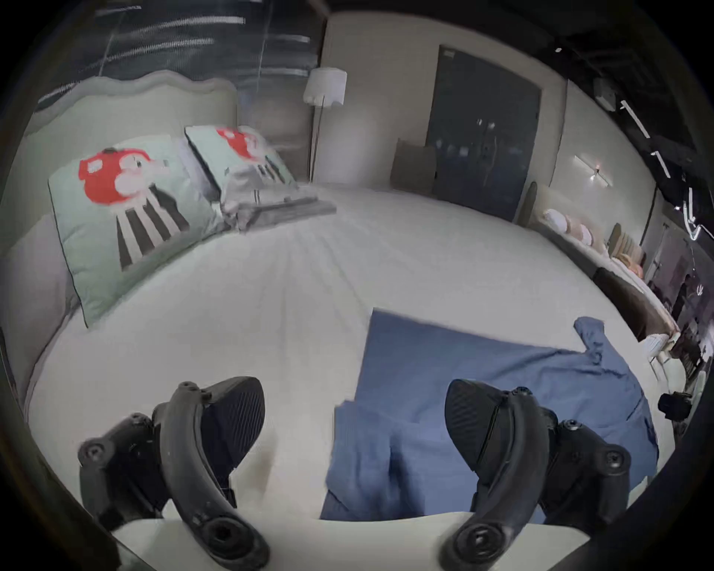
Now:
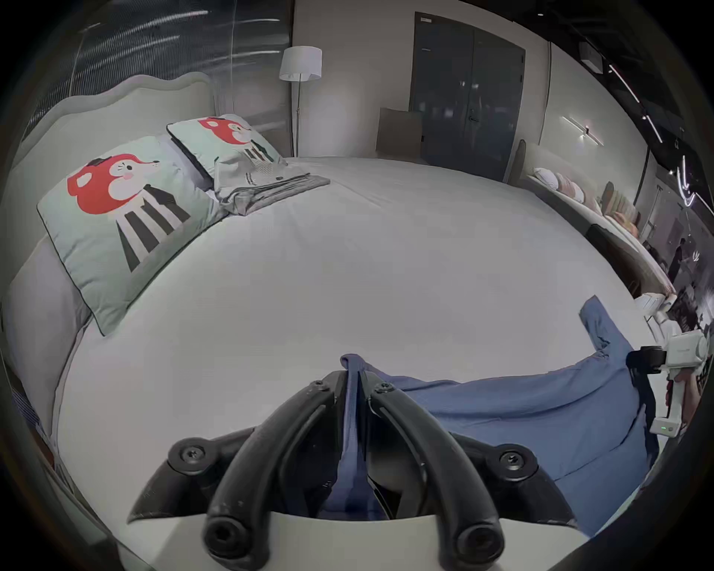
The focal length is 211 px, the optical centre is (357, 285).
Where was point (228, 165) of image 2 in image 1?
[237, 179]
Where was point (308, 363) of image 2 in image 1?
[276, 401]
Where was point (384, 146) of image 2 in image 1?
[398, 180]
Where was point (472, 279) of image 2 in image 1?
[473, 325]
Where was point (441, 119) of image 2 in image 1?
[456, 158]
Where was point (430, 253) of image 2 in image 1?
[430, 293]
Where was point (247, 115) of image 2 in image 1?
[267, 134]
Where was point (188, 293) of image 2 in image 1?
[172, 302]
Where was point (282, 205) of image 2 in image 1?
[284, 227]
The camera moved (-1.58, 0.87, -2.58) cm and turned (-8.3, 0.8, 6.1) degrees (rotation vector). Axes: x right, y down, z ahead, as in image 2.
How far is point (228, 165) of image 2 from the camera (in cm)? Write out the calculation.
Same point in image 1: (237, 179)
Lens distortion: too large to triangulate
Estimated depth: about 49.6 cm
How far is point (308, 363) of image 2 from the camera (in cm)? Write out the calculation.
Same point in image 1: (276, 401)
Lens distortion: too large to triangulate
Estimated depth: about 21.1 cm
